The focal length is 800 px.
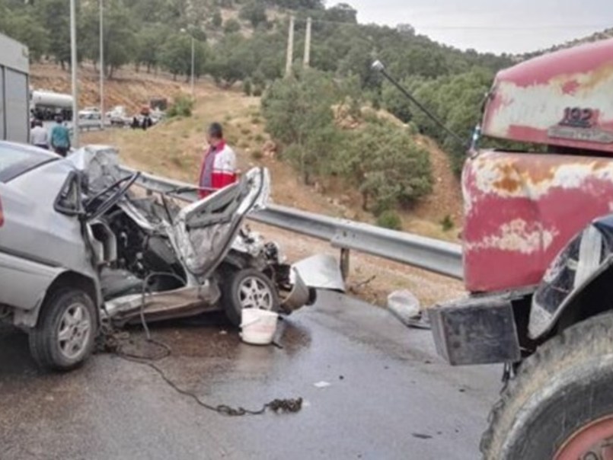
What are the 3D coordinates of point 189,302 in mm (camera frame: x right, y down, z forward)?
(-956, 593, 6478)

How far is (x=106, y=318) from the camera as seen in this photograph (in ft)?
20.0

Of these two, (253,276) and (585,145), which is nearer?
(585,145)

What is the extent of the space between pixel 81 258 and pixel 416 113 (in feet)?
171

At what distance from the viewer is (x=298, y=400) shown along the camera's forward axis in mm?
4971

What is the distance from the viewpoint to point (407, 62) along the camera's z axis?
7068 centimetres

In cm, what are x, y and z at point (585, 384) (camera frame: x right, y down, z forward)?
(82, 45, 239)

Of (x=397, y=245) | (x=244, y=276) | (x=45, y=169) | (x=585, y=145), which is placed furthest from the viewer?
(x=397, y=245)

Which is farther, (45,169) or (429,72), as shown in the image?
(429,72)

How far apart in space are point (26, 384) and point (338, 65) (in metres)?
76.0

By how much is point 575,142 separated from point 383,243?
5.33m

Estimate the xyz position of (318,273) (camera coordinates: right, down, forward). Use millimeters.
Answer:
(120, 436, 7969)

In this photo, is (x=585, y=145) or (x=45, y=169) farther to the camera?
(x=45, y=169)

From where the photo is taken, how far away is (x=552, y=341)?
260cm

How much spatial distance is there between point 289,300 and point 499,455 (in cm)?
452

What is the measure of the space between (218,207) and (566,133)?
3.96 metres

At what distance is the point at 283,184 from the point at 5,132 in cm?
2890

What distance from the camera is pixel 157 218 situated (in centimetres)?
677

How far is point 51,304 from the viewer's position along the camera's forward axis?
5.23m

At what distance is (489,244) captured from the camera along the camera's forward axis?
325 cm

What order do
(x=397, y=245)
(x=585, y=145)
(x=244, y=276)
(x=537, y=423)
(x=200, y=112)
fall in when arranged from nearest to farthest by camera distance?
(x=537, y=423) → (x=585, y=145) → (x=244, y=276) → (x=397, y=245) → (x=200, y=112)

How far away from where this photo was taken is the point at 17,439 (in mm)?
4086

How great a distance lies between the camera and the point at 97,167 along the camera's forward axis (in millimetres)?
6794
